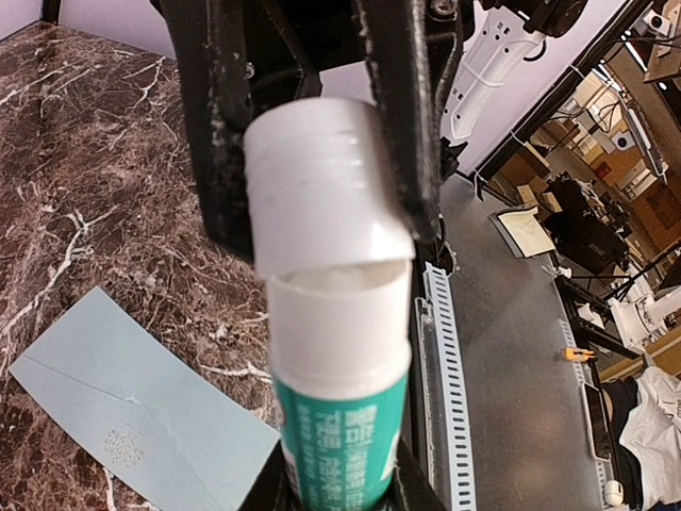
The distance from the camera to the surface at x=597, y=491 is 41.0 cm.
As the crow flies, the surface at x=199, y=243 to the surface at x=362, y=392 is 34.1 cm.
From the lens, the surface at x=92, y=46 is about 45.9 cm away.
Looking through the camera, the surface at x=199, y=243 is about 35.7 cm away.
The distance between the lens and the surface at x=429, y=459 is 32.8 cm.
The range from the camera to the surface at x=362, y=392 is 4.8 cm.
